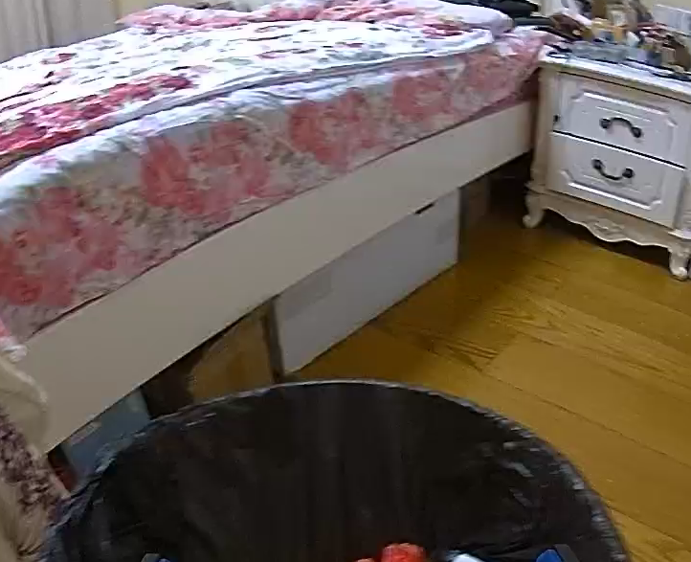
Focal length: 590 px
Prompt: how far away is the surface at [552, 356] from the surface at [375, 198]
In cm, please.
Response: about 51.5 centimetres

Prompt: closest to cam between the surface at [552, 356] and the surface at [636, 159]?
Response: the surface at [552, 356]

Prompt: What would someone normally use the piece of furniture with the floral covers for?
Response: It is a bed, normally used for sleeping and resting.

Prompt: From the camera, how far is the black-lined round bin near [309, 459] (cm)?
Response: about 31.9 centimetres

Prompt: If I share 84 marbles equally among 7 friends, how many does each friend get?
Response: Each friend gets 12 marbles.

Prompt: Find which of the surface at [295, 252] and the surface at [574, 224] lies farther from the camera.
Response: the surface at [574, 224]

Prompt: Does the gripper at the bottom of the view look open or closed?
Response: Open

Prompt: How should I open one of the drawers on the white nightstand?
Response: Pull its dark handle gently

